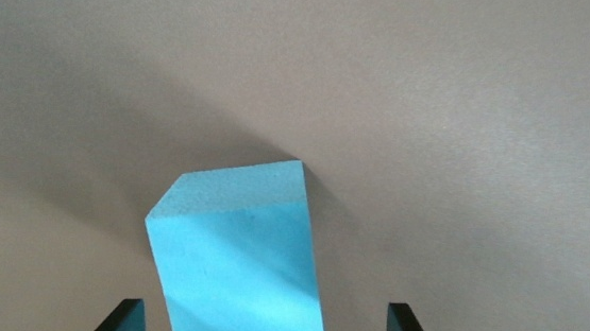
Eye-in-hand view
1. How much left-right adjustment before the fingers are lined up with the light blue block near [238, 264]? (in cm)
left 1 centimetre
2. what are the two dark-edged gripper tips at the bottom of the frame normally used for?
They're used for gripping and holding objects.
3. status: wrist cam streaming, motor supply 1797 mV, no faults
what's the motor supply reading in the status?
The motor supply reads 1797 mV.
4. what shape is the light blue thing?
It's a block with flat faces and straight edges.
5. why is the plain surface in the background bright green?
It isn't green, it's greyish brown.
